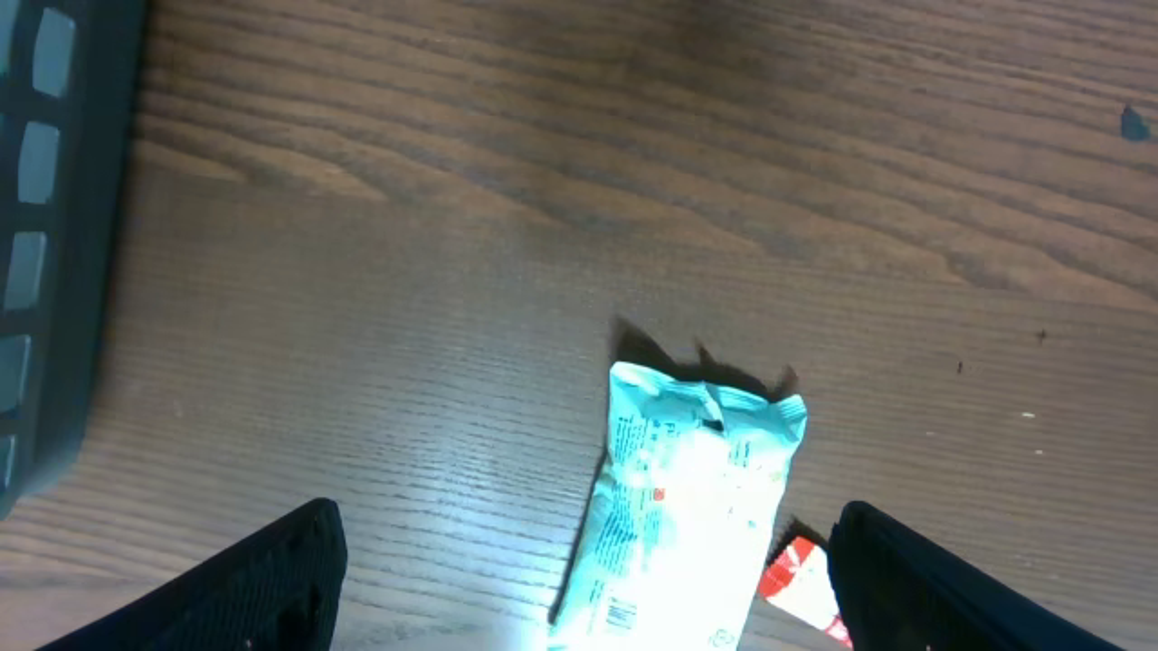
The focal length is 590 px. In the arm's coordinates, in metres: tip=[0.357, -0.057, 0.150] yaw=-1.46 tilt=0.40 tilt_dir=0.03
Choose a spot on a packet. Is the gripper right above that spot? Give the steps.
Packet: at (701, 440)
Spot straight below the gripper: (568, 383)
Error right in the image ≈ 0.051 m
Error up in the image ≈ -0.018 m
Image right, in the arm's axes = (cos(yaw), sin(yaw)) = (cos(-1.46), sin(-1.46)) = (0.111, -0.994)
Image up, in the arm's axes = (-sin(yaw), cos(yaw)) = (0.994, 0.111)
Move = error right × image right + error up × image up = 0.051 × (0.111, -0.994) + (-0.018) × (0.994, 0.111) = (-0.012, -0.053) m
New position = tip + move = (0.357, -0.057) + (-0.012, -0.053) = (0.345, -0.110) m
Distance to move = √((-0.012)² + (-0.053)²) = 0.054 m
Lined up (within 0.02 m)? 0.054 ≥ 0.02, so no
